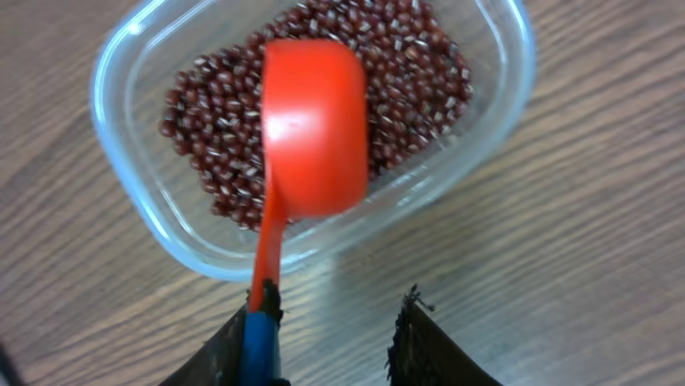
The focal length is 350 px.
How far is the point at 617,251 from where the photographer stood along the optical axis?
188 millimetres

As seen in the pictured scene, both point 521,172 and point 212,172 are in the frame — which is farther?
point 521,172

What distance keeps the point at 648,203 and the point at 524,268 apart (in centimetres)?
7.3

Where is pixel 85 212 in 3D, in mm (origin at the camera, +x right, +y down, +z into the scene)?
(-161, 13, 217)

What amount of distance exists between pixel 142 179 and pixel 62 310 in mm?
157

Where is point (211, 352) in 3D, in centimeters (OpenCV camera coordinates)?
(-2.4, 3.0, 6.4)

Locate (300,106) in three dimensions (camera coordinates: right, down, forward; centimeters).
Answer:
(-1.3, -2.8, 11.5)

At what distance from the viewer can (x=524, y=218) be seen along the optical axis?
192 millimetres

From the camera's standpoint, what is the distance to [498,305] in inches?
7.69

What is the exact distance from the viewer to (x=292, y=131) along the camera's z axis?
0.375 feet

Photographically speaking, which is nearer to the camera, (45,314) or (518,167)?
(518,167)

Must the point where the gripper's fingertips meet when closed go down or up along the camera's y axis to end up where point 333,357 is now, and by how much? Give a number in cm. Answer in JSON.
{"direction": "down", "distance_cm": 6.4}

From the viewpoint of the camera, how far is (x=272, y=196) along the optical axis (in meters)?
0.111

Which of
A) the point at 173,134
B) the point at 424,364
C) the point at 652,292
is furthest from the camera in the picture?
the point at 652,292

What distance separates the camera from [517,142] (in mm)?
191

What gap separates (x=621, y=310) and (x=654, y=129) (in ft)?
0.326

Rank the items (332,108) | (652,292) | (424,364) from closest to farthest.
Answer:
1. (424,364)
2. (332,108)
3. (652,292)

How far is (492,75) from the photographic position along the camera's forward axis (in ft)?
0.621

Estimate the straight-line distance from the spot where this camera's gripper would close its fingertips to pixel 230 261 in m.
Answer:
0.059

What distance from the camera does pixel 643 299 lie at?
18.8cm

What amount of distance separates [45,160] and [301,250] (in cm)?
19.5

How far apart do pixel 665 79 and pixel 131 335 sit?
34.0 cm

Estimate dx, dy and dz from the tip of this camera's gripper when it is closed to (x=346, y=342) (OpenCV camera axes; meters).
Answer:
(0.004, 0.054, 0.110)

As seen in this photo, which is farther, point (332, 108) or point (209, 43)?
point (209, 43)

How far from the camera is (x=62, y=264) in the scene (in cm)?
22.0

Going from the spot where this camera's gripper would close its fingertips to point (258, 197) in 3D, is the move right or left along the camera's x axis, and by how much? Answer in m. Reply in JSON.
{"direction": "left", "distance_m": 0.039}

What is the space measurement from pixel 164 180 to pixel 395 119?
0.355 ft
